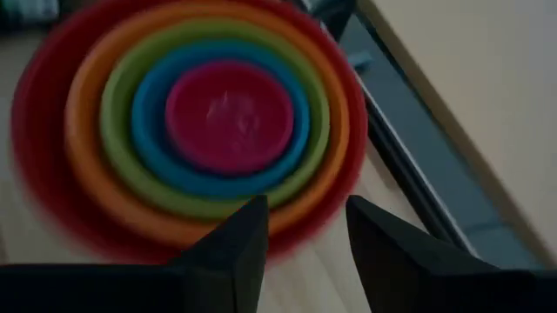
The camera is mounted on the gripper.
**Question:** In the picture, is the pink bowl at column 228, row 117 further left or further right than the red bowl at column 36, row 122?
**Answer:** right

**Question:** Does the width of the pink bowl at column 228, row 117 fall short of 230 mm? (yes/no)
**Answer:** yes

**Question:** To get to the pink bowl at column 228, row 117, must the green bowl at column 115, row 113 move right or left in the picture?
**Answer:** right

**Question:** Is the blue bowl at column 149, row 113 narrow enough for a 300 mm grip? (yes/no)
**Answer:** yes

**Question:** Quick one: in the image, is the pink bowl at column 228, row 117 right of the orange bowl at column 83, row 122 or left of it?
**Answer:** right

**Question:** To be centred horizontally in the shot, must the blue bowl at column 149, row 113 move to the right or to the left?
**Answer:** right

